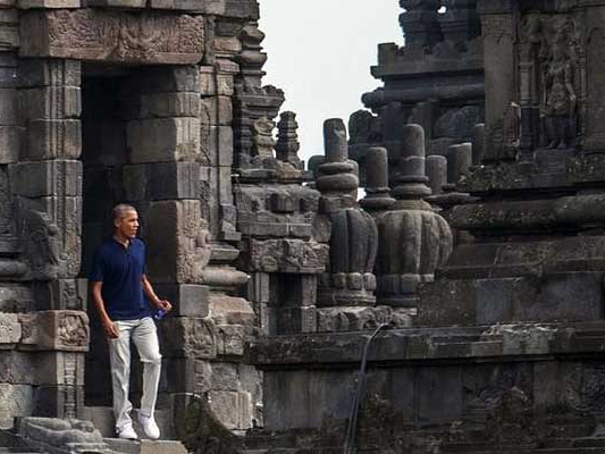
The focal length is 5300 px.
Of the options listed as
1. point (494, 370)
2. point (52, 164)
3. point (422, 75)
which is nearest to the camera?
point (494, 370)

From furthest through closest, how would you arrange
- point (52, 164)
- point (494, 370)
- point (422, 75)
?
point (422, 75), point (52, 164), point (494, 370)

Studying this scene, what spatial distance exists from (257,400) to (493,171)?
638 inches

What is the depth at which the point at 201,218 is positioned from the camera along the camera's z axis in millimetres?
50654

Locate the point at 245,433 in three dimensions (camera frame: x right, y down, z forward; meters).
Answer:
(-0.37, 1.36, 34.87)

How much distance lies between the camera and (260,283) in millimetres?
52593

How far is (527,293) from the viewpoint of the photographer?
33.5m

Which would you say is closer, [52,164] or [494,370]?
[494,370]

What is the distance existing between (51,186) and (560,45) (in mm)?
14596

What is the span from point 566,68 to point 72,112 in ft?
48.6

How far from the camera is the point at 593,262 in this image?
3335 centimetres

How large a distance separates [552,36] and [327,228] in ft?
63.0

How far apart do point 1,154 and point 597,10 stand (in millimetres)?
15145

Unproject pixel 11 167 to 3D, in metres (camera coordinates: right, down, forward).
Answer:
(-2.66, -0.55, 48.43)

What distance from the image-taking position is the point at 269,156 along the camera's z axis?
53218 millimetres

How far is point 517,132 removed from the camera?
34.6 metres

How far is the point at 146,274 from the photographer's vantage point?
163 ft

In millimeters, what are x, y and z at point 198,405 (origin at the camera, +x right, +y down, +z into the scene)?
(-682, 1167, 34561)

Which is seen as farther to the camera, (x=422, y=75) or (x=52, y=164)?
(x=422, y=75)

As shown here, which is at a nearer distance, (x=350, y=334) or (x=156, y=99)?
(x=350, y=334)

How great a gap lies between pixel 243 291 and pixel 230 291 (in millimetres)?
575

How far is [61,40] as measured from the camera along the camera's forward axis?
48558mm

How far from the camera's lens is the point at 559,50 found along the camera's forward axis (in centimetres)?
3444
